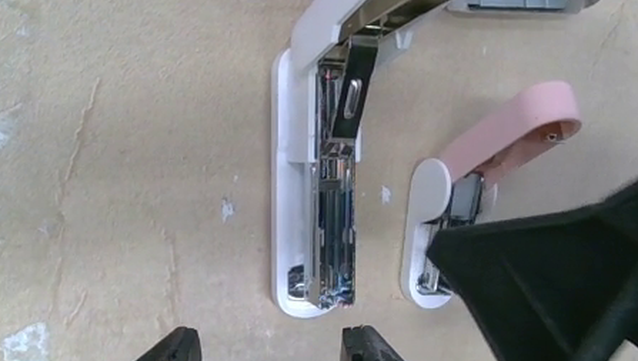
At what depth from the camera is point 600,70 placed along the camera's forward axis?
31.8cm

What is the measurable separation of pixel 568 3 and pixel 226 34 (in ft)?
0.541

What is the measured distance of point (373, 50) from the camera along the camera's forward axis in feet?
0.666

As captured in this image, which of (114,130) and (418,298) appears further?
(418,298)

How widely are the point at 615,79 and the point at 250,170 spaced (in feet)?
0.674

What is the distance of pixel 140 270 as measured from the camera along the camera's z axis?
0.727 feet

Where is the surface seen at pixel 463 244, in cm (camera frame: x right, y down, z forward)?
(5.1, 2.3, 21.7)

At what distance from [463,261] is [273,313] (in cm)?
8.0

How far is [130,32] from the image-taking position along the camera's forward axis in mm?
215

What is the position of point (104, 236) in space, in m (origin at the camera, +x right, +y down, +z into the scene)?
(-0.076, 0.020, 0.215)

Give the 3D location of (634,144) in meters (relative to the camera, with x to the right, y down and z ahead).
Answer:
(0.170, -0.019, 0.335)

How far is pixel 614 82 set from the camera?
0.324 m

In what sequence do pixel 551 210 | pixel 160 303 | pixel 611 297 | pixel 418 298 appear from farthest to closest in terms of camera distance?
pixel 551 210 → pixel 418 298 → pixel 160 303 → pixel 611 297

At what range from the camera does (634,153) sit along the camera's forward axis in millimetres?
336

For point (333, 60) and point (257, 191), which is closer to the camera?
point (333, 60)

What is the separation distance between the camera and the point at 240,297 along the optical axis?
0.240 m

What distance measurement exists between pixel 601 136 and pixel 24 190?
0.899 feet

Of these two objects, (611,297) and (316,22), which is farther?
(316,22)

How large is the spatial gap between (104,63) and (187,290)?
0.284 ft

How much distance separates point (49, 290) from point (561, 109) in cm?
18.6

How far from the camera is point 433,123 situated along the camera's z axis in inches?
10.81

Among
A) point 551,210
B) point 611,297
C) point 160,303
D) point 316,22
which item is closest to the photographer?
point 611,297

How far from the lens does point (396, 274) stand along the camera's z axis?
0.272m
